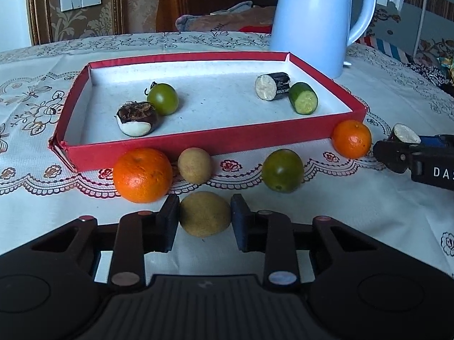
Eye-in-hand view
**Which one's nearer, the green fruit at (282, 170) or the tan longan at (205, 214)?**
tan longan

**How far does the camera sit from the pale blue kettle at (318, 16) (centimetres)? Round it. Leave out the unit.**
39

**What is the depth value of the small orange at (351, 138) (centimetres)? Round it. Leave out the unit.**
23

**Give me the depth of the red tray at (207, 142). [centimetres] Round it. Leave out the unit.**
23

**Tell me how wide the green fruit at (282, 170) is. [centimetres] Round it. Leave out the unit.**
3

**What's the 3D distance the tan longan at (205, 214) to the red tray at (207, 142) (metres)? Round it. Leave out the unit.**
0.10

